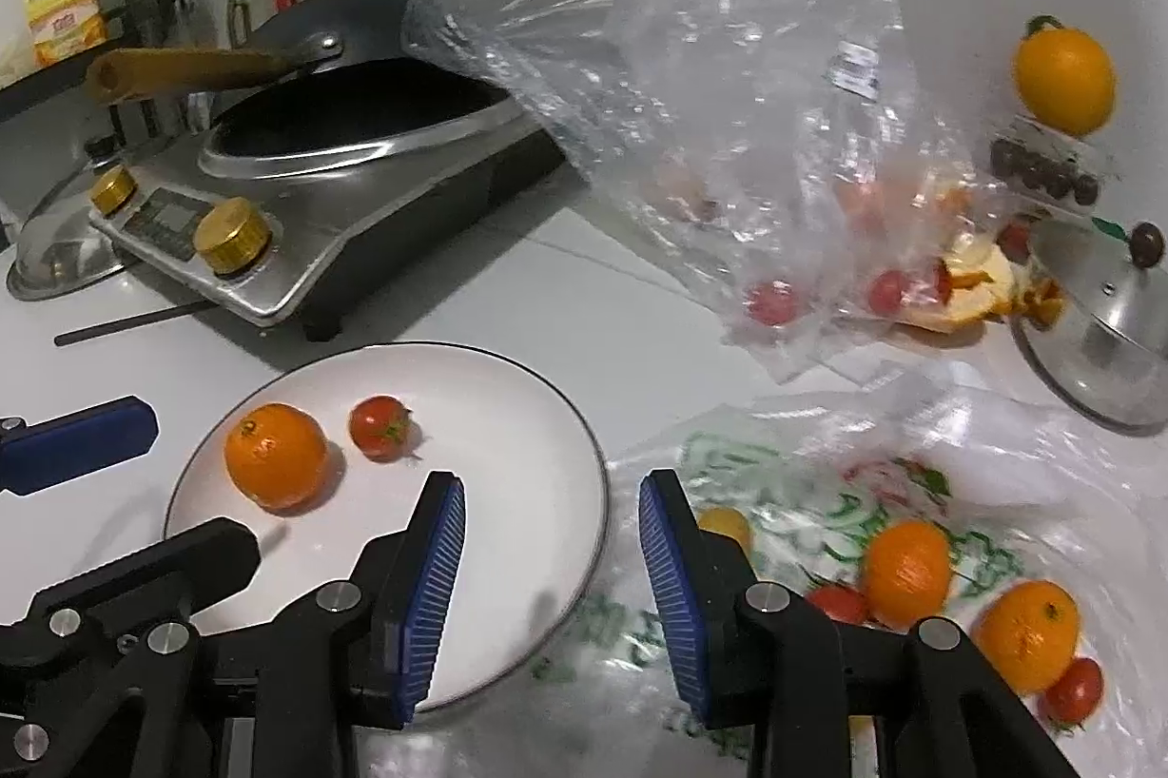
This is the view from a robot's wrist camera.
Tell me which of the wok seen at (x=360, y=129) and the flat printed plastic bag seen at (x=798, y=519) sits nearer to the lens.
flat printed plastic bag
Give the depth of the small tomato seen at (x=381, y=426) relative to the camera. Give it in cm. Round it.
23
Would the small tomato seen at (x=381, y=426) make it through a 6.4 centimetres-wide passage? (Y/N)
Y
